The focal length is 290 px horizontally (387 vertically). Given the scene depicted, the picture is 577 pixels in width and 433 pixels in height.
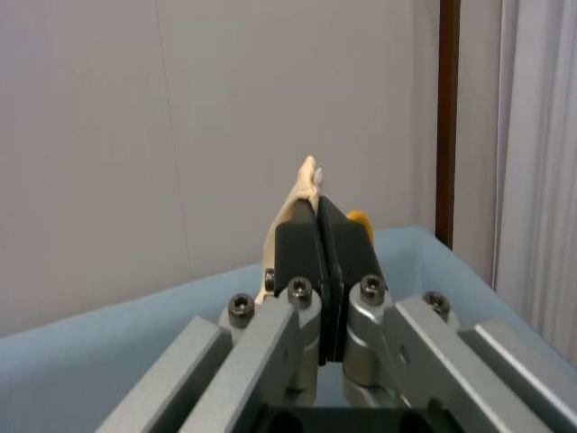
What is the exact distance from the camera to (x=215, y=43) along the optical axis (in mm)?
639

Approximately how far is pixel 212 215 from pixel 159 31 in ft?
1.03

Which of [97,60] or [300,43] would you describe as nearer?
[97,60]

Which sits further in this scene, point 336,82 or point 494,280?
point 494,280

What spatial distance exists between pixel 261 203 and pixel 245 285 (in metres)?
0.17

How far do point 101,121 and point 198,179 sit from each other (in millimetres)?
211

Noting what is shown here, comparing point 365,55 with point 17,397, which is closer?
point 17,397

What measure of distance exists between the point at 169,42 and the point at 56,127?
25.0cm

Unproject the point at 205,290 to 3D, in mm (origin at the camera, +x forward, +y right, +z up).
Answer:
(662, -183, -123)

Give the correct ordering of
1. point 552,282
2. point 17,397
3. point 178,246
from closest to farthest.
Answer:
point 17,397 → point 178,246 → point 552,282

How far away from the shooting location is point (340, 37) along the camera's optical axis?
0.76 m

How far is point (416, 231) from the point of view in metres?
0.82

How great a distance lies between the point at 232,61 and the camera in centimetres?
66.1

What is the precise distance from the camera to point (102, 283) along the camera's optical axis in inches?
25.09

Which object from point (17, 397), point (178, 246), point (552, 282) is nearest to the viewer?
point (17, 397)

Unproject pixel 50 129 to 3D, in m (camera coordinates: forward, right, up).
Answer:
(0.560, -0.454, 0.127)

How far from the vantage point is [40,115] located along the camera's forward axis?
55.0 centimetres

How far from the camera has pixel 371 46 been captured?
0.80 metres

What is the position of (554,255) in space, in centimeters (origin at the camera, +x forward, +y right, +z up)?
(89.7, 83.1, -8.8)

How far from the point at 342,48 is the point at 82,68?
0.59 meters

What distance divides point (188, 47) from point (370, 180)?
0.55 metres

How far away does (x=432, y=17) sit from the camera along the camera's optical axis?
2.710 ft

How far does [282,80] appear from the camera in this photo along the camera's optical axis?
718mm
